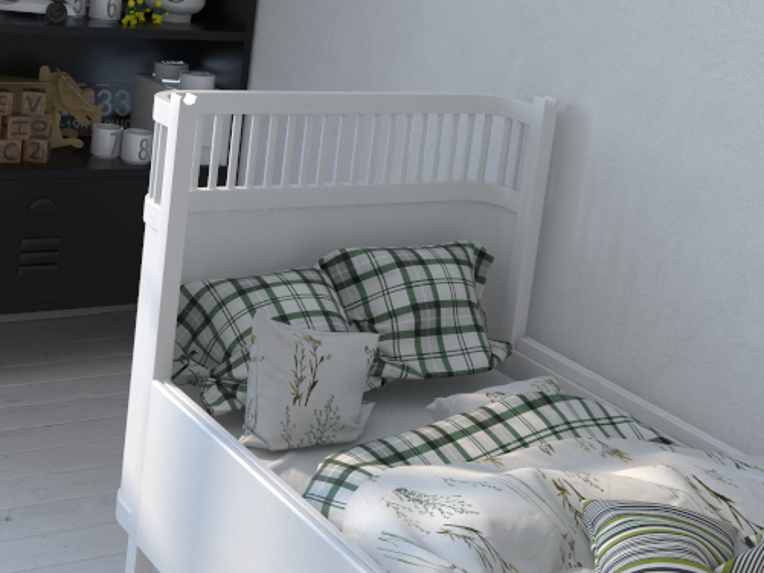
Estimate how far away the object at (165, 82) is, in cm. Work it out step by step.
Endpoints: (203, 71), (203, 165)
True span ≈ 21.7 cm
Span in pixels = 165 − 71 = 94 px
Focal length ≈ 1350 px
Distance = focal length × true span ÷ span in pixels = 1350 × 21.7 ÷ 94 = 311.6 cm
